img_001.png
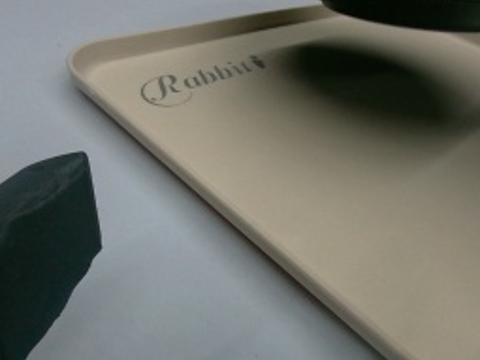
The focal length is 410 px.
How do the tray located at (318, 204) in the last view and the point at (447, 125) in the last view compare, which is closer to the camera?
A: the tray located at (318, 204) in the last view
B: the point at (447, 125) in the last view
A
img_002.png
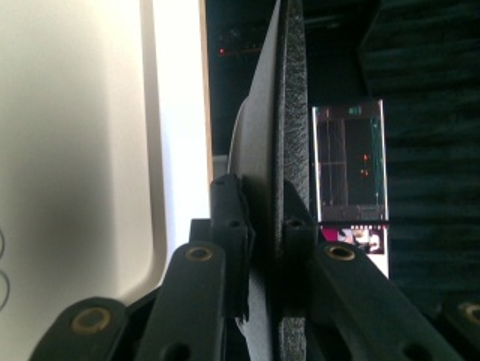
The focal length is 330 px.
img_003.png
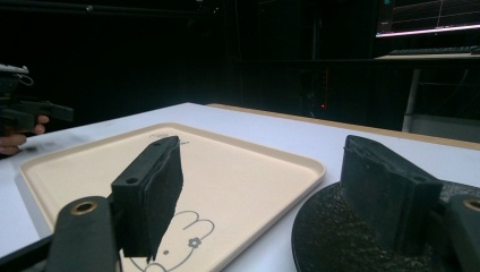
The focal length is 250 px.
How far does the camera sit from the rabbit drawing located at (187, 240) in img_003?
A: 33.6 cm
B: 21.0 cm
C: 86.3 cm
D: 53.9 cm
B
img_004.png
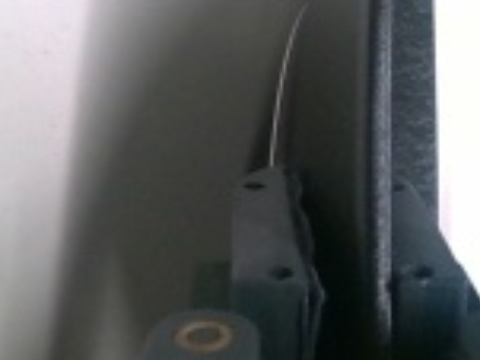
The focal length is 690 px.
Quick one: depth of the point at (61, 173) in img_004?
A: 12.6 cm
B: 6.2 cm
A
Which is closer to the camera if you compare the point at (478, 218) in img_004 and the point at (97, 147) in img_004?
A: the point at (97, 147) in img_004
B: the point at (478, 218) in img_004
A
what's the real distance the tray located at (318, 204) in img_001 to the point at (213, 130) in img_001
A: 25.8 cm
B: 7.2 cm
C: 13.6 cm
B
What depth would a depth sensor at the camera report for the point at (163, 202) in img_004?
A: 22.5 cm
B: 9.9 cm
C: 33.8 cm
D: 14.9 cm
D
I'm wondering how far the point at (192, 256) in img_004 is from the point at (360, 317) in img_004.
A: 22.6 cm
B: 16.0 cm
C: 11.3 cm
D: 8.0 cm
D
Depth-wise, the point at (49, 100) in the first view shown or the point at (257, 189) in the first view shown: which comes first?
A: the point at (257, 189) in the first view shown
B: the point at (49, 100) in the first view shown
A
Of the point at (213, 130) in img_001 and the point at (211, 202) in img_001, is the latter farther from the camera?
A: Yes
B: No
B
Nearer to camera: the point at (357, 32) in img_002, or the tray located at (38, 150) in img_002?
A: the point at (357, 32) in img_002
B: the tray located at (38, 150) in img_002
B
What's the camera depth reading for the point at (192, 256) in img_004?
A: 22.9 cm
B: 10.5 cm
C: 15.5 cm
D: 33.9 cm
C
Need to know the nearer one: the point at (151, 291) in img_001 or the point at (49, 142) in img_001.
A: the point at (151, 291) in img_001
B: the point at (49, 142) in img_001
A
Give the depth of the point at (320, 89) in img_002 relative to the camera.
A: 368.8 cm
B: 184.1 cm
B
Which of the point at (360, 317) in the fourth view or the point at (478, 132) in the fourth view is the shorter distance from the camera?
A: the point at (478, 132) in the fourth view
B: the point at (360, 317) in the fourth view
B
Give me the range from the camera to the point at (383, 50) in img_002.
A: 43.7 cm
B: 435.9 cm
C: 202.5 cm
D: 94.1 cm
C
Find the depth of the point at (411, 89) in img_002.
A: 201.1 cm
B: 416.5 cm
A
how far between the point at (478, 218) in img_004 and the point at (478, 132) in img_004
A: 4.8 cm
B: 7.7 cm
A
